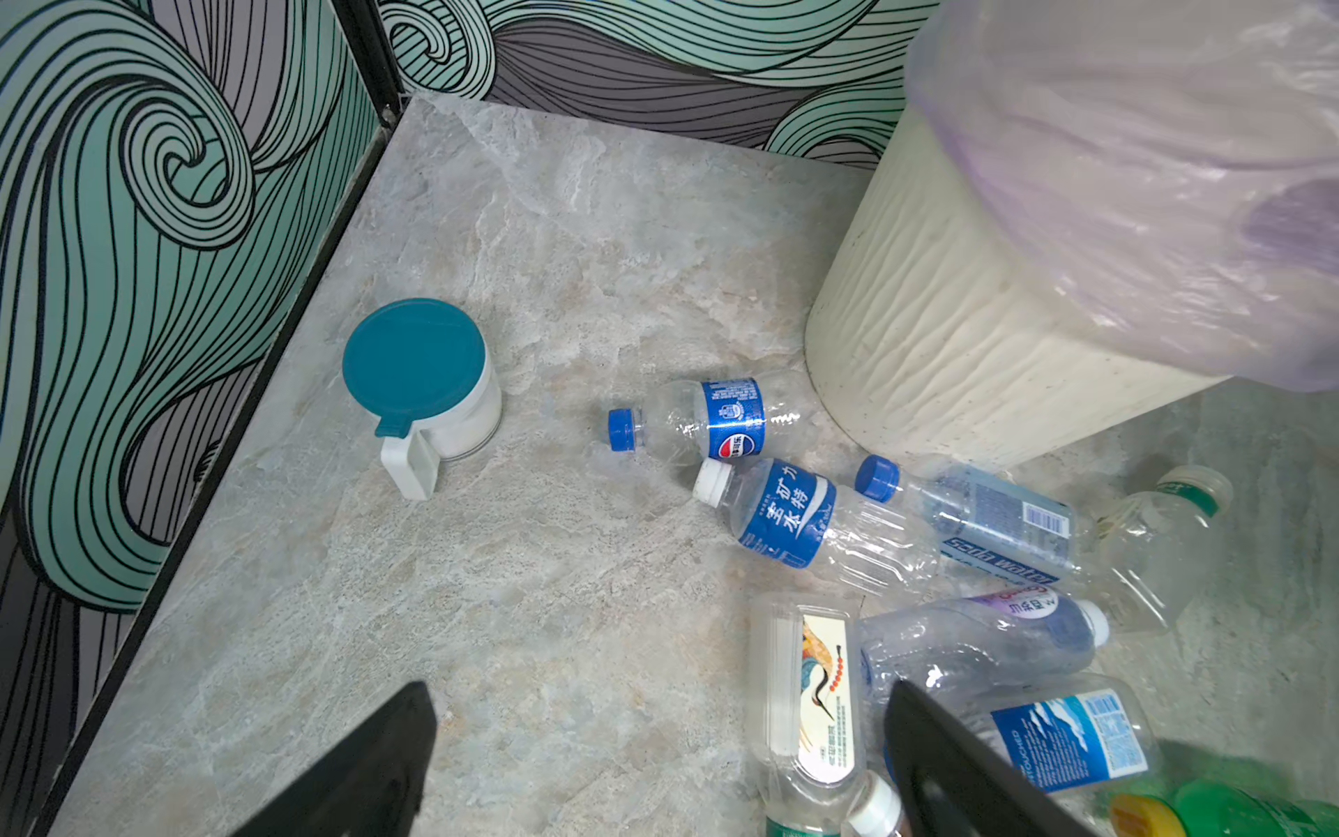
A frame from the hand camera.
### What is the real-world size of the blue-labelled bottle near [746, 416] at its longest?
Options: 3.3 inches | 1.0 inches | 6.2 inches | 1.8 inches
6.2 inches

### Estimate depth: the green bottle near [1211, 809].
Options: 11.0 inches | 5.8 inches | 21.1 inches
11.0 inches

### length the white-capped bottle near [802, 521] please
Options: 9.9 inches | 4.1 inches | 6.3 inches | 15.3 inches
6.3 inches

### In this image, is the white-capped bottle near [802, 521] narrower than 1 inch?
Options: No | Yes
No

